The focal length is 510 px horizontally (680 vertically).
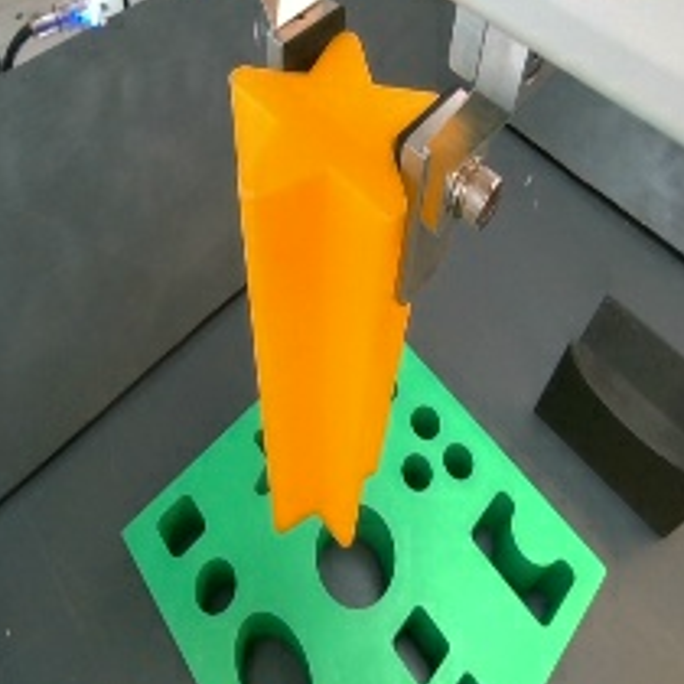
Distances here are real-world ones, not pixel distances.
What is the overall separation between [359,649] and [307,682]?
58 mm

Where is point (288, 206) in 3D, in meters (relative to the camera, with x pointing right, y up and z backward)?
(-0.013, 0.024, -0.120)

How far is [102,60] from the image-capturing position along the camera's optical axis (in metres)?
0.404

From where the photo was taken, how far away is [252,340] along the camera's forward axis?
0.478m

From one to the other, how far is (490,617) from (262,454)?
0.174 m

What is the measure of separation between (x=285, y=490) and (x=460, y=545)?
0.191m

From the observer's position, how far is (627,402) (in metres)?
0.466

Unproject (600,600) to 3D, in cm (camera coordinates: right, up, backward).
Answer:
(19.3, -14.5, -39.1)

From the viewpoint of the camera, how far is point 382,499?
1.193 feet

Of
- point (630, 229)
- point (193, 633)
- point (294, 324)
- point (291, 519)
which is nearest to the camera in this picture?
point (294, 324)

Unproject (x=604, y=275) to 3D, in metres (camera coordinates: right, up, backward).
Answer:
(0.274, 0.053, -0.540)

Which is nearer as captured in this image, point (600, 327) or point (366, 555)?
point (366, 555)

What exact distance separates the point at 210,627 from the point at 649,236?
1.770 ft

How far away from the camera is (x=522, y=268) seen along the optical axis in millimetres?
538

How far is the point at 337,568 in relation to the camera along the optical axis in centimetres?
38.7

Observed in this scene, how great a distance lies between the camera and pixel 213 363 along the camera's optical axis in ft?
1.527

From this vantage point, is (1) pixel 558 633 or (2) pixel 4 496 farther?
(2) pixel 4 496

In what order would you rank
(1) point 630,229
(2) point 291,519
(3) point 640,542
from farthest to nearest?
(1) point 630,229 → (3) point 640,542 → (2) point 291,519

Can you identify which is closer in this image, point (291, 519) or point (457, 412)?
point (291, 519)

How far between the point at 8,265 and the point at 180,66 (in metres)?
0.192

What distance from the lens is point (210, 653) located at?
313mm

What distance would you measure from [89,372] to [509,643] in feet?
1.167

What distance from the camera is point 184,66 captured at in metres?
0.445
